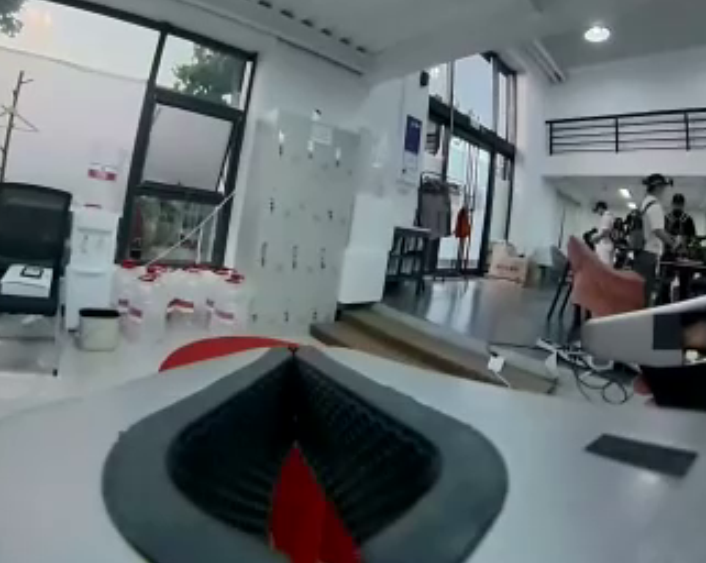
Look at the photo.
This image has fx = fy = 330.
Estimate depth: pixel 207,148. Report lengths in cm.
262.3cm or so.
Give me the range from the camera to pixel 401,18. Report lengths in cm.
It's 232.0cm away.
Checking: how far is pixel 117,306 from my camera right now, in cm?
197.8cm.
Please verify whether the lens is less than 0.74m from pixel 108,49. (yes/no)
no
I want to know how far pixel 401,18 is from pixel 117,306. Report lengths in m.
About 3.278m.
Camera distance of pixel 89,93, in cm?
The depth is 179.9cm.
